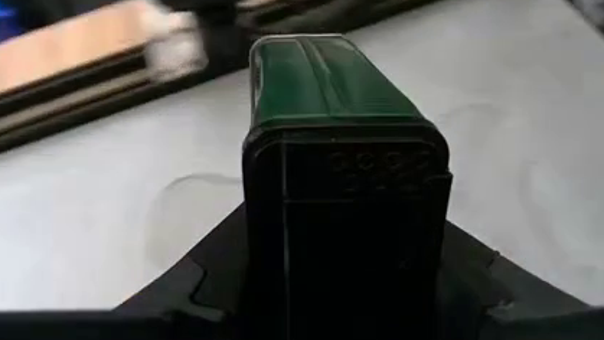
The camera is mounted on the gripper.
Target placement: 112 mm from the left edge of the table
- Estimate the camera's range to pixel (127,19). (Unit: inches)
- 22.0 in
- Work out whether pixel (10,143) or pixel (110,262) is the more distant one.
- pixel (10,143)
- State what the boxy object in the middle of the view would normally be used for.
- It looks like a container, which would normally be used for storing something inside it.
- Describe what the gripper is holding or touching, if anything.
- The gripper seems to be holding a boxy container with a green side and a dark end.
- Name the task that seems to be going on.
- Picking up or moving a container
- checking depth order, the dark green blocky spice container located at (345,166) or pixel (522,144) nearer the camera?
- the dark green blocky spice container located at (345,166)
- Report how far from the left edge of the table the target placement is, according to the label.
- The target placement is 112 mm from the left edge of the table.
